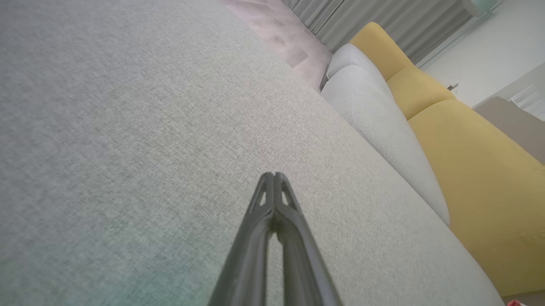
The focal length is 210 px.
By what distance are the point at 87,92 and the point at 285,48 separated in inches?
75.48

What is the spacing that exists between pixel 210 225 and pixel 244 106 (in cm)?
12.0

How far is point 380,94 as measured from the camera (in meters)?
1.063

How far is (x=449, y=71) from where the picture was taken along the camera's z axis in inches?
84.31

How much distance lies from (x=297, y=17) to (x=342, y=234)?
364.9cm

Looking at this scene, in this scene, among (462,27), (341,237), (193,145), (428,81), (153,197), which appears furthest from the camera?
(462,27)

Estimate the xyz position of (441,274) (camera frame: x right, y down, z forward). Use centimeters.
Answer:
(22.5, 14.9, 26.6)

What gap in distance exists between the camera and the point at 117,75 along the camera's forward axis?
0.449 feet

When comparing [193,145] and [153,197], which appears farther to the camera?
[193,145]

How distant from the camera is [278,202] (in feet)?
0.272

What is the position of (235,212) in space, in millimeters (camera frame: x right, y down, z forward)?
(-24, 33, 138)

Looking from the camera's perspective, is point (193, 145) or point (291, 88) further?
point (291, 88)

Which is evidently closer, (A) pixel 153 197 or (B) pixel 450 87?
(A) pixel 153 197

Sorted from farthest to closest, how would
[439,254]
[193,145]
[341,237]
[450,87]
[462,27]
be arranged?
[462,27] → [450,87] → [439,254] → [341,237] → [193,145]

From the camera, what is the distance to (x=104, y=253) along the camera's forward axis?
89 mm

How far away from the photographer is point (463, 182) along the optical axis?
2.768 ft

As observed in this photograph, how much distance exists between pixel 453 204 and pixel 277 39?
5.497 feet

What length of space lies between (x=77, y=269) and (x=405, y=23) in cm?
385.1

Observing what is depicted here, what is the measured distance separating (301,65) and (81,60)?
1873 millimetres

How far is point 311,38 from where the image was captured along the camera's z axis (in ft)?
9.272

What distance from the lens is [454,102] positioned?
1311 mm

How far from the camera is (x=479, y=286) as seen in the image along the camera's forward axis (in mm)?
353

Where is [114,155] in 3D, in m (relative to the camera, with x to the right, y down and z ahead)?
(-0.086, -0.004, 0.111)
